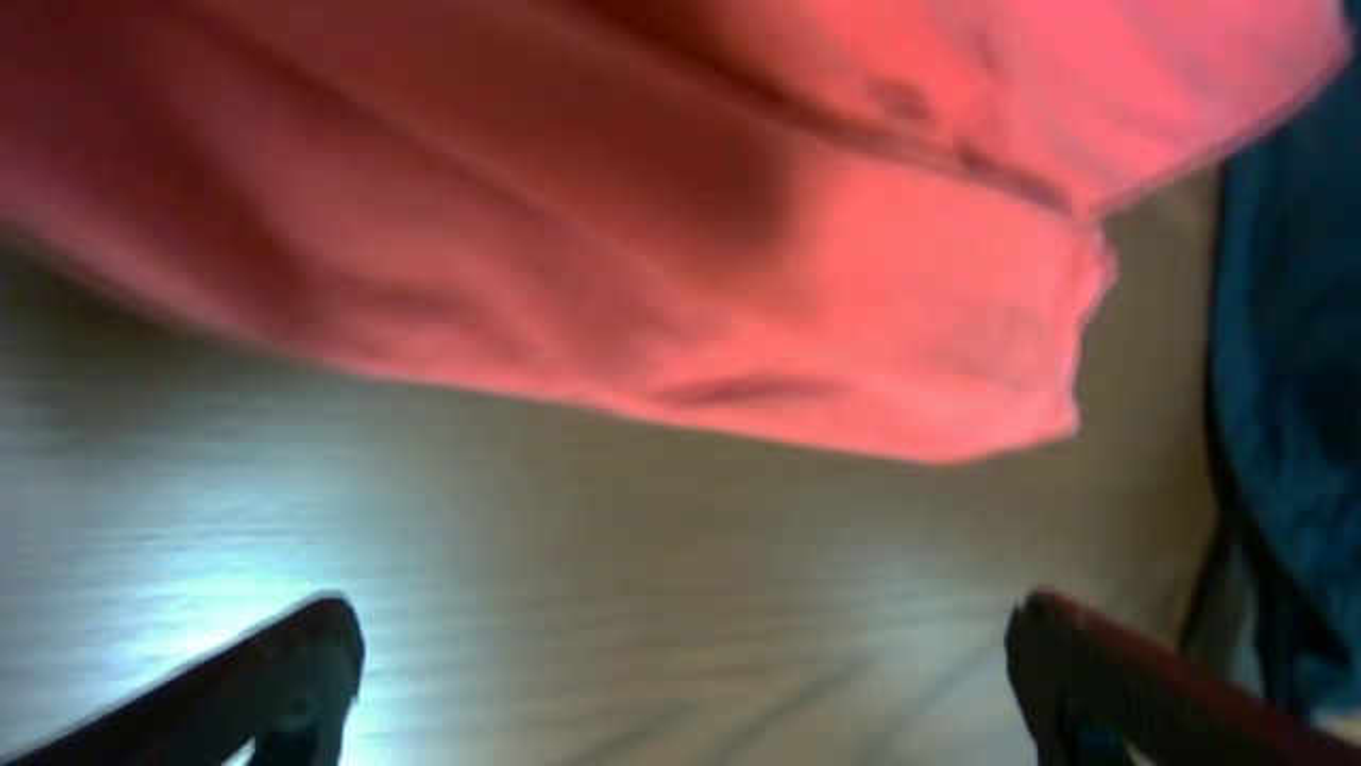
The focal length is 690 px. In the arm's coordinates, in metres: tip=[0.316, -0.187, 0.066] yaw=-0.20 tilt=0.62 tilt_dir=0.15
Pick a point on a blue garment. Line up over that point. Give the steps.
Blue garment: pixel (1287, 284)
Spot straight below the gripper: (496, 461)
Offset right in the image ≈ 0.410 m
Offset up in the image ≈ 0.022 m
Image right, in the arm's axes = (cos(yaw), sin(yaw)) = (cos(-0.20), sin(-0.20)) = (0.980, -0.199)
Image up, in the arm's axes = (-sin(yaw), cos(yaw)) = (0.199, 0.980)
Move = offset right × image right + offset up × image up = 0.410 × (0.980, -0.199) + 0.022 × (0.199, 0.980) = (0.406, -0.060) m
Goal = tip + move = (0.316, -0.187) + (0.406, -0.060) = (0.722, -0.247) m
Length of the move = √(0.406² + (-0.060)²) = 0.410 m
Lined up to begin with (within 0.02 m)? 0.410 ≥ 0.02, so no
